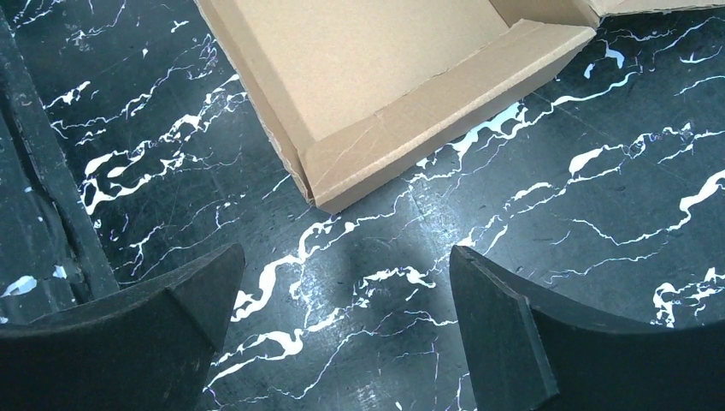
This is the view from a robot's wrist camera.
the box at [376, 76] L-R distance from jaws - 20 millimeters to the right
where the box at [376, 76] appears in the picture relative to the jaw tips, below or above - above
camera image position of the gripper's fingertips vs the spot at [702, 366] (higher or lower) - higher
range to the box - 272 millimeters
